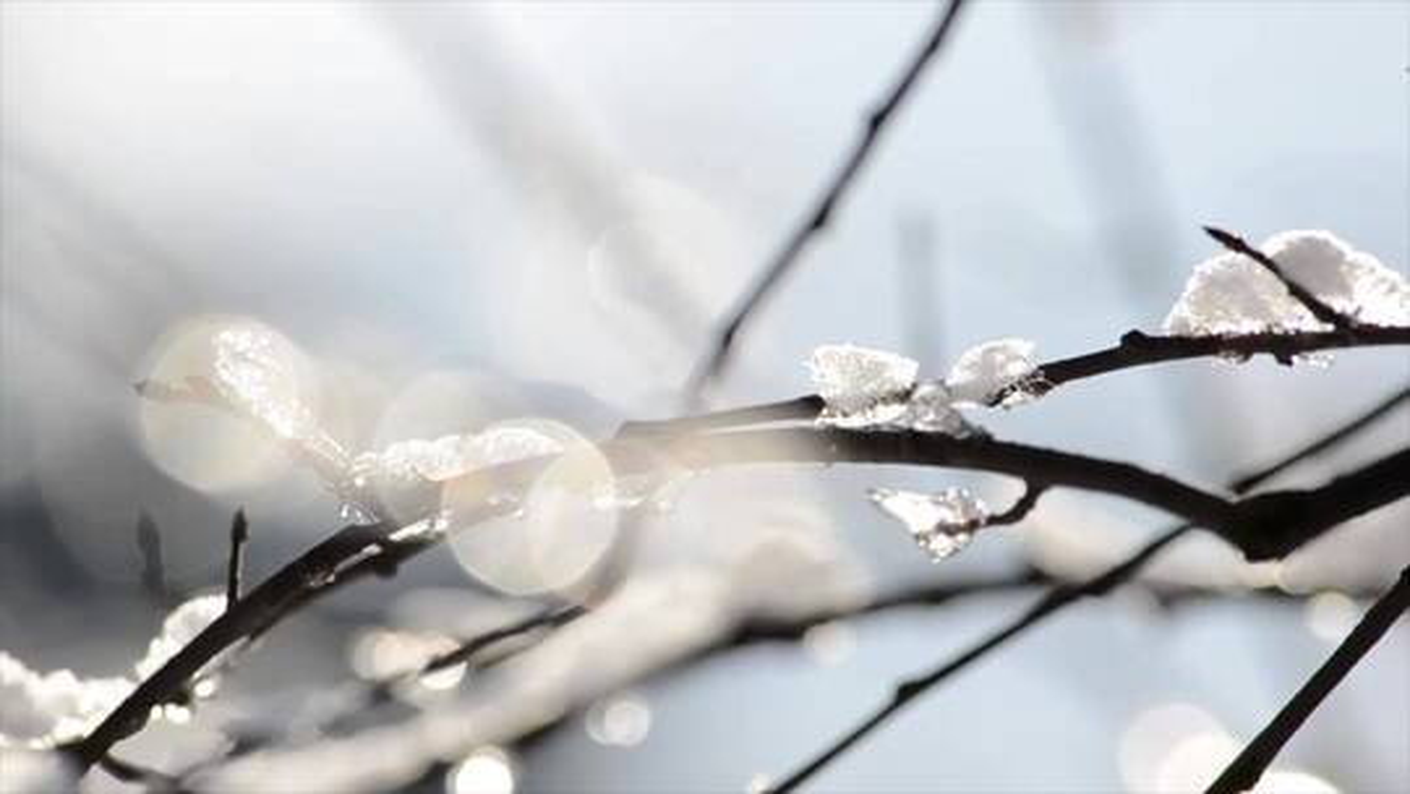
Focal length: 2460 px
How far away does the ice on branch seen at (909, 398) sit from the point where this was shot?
34.7 centimeters.
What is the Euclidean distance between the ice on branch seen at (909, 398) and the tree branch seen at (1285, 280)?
5.4 centimeters.
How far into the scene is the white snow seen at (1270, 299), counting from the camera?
35.7 centimeters.
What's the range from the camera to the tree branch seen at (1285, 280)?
33.4 centimeters.
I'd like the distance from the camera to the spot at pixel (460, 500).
33.8 centimeters.
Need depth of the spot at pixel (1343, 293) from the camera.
34.4 centimeters.
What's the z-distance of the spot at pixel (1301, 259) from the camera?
35.3 centimeters.
